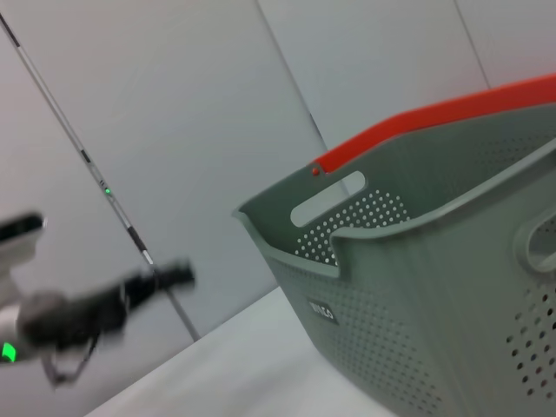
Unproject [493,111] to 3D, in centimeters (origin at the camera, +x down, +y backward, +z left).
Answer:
(-9.8, -52.9, -21.0)

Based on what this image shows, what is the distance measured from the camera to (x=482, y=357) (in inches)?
12.98

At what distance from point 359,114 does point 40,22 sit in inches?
19.06

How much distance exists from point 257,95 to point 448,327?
64.1 centimetres

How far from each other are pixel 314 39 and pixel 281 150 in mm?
195

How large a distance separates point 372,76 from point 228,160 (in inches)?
10.84

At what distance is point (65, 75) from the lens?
2.563 feet

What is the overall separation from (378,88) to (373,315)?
0.446 metres

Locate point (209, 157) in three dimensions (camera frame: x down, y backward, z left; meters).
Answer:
(-0.087, -0.867, 0.122)

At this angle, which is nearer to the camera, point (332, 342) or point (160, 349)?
point (332, 342)

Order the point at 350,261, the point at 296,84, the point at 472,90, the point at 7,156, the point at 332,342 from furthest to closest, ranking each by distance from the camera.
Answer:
1. the point at 296,84
2. the point at 7,156
3. the point at 472,90
4. the point at 332,342
5. the point at 350,261

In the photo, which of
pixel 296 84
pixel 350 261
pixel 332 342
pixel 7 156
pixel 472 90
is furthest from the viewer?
pixel 296 84

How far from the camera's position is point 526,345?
0.340 meters

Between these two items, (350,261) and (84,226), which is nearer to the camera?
(350,261)

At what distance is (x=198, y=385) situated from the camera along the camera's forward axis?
0.714m

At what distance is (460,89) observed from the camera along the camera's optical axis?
0.625 metres

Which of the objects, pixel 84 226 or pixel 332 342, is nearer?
pixel 332 342

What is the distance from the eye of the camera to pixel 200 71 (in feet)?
2.795

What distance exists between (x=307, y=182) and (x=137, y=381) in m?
0.432

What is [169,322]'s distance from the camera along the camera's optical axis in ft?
2.833

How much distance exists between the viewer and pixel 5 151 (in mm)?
761

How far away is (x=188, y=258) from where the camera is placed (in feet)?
2.841

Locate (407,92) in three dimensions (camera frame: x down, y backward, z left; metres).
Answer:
(-0.156, -0.701, -0.165)
